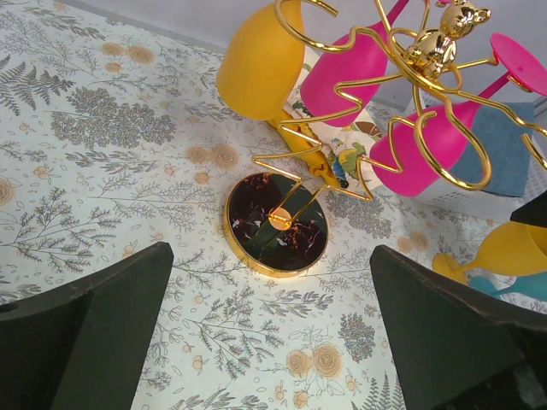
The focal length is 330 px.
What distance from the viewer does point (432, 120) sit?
34.4cm

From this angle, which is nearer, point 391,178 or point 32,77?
point 391,178

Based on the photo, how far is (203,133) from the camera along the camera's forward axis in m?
0.502

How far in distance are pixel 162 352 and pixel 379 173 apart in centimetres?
31.1

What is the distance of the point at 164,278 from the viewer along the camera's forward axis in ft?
0.465

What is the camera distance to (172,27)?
0.591 m

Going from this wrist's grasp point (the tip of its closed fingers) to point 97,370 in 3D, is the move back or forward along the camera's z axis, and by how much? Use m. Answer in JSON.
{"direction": "back", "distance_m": 0.060}

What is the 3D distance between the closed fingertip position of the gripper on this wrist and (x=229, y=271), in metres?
0.279

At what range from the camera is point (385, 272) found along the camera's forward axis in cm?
13.2

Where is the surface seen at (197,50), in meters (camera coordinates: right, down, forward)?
(-0.137, -0.280, 0.582)

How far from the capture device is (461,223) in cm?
65.9

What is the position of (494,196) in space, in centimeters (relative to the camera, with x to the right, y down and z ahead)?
(37.1, -2.2, 55.7)

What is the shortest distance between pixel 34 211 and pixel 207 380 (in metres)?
0.261

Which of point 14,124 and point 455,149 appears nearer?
point 455,149

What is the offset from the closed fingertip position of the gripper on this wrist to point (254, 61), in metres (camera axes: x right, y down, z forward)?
(-0.016, -0.156, 0.157)

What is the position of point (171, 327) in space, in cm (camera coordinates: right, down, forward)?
(-11.3, 12.8, 35.9)

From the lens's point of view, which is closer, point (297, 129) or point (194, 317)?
point (194, 317)

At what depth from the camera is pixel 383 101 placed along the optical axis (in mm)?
759

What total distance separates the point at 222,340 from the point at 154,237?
0.145 meters

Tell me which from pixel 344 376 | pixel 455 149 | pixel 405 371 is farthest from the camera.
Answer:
pixel 344 376

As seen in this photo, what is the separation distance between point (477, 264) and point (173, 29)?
0.652m

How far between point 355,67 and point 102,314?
34.6 centimetres

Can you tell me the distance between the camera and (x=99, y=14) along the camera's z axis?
1.736ft

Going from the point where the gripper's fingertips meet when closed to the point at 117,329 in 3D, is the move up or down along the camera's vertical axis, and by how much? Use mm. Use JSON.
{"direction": "down", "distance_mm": 18}

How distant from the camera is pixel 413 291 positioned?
0.346ft

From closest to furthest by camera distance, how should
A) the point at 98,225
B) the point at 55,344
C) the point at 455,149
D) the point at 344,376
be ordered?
the point at 55,344 < the point at 455,149 < the point at 98,225 < the point at 344,376

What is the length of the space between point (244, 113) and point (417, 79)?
17.9 centimetres
